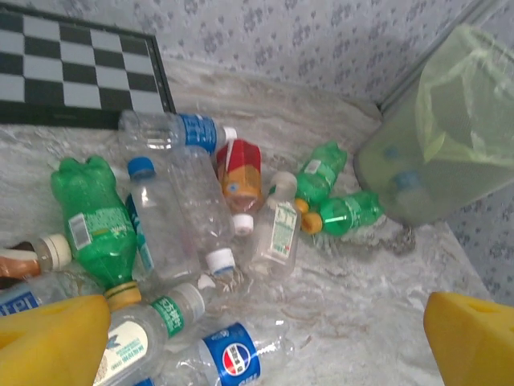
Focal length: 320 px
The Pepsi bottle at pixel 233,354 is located 0.231 m from the end effector's fingertips.
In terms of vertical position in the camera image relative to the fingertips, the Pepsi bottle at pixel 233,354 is further down.
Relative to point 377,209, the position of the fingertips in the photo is lower.
